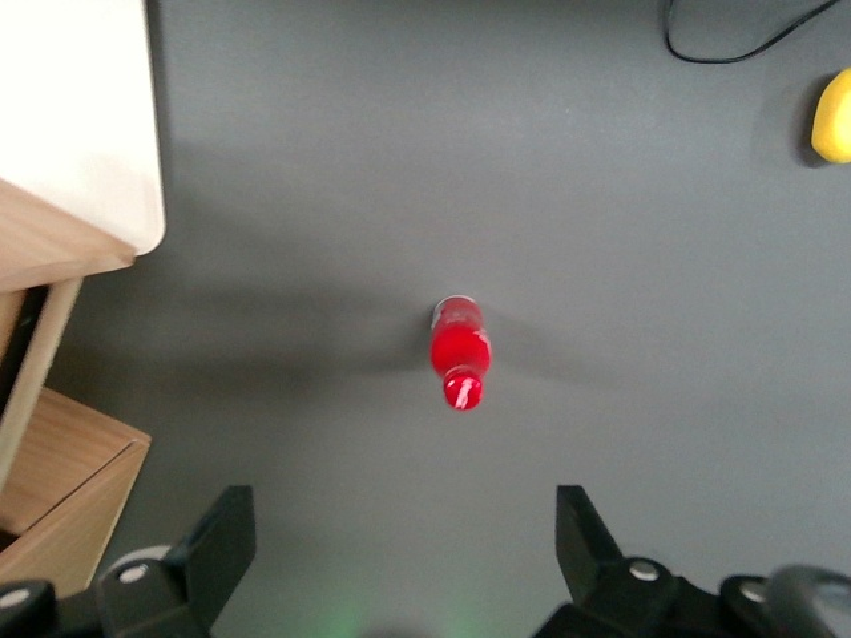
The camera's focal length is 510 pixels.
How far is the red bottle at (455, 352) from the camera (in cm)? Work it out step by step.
True span ≈ 5.1 cm
Endpoints: (430, 352), (491, 352)
Span in the image = 491 − 430 = 61 px
Distance = focal length × true span ÷ span in the image = 510 × 5.1 ÷ 61 = 42.6 cm
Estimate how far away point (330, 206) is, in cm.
51.3
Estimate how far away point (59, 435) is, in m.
0.524
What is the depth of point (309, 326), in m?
0.548
